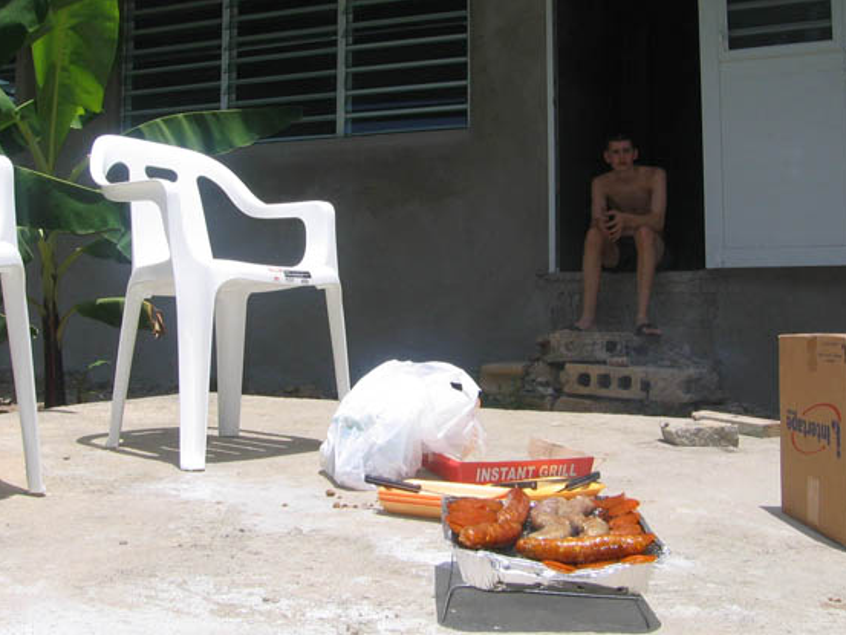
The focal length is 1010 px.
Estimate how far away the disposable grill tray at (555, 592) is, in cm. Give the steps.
Edges: (437, 602), (650, 608)
Actual span ~ 33.9 cm
Span in the image = sqrt((650 - 437)**2 + (608 - 602)**2) = 213 px
Depth = focal length * actual span / span in the image = 1010 * 33.9 / 213 = 160.7 cm
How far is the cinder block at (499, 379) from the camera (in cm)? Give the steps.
Edges: (477, 376), (525, 376)
Actual span ~ 25.2 cm
Span in the image = 525 - 477 = 48 px
Depth = focal length * actual span / span in the image = 1010 * 25.2 / 48 = 530.2 cm
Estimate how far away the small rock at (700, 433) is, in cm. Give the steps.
Edges: (660, 432), (739, 434)
Actual span ~ 26.6 cm
Span in the image = sqrt((739 - 660)**2 + (434 - 432)**2) = 79 px
Depth = focal length * actual span / span in the image = 1010 * 26.6 / 79 = 340.1 cm
